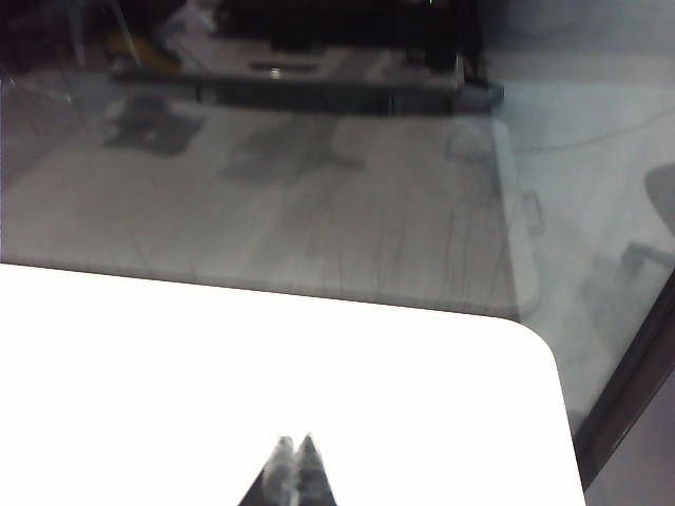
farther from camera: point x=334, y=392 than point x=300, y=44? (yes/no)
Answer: Yes
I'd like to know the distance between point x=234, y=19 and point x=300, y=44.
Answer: 0.051m
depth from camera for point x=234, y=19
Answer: 0.357m
